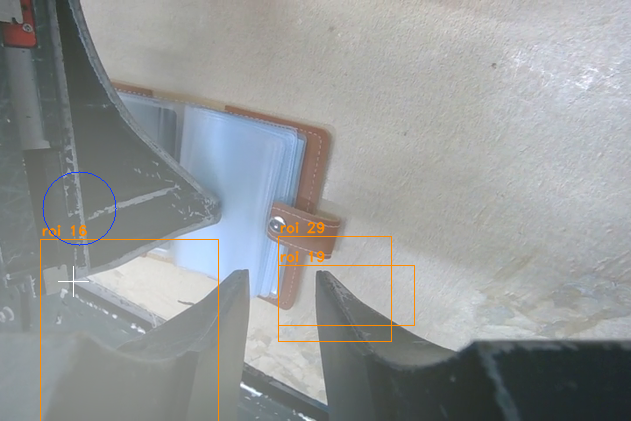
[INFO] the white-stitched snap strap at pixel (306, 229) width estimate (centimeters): 1.9
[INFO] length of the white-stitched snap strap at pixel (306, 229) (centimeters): 3.5
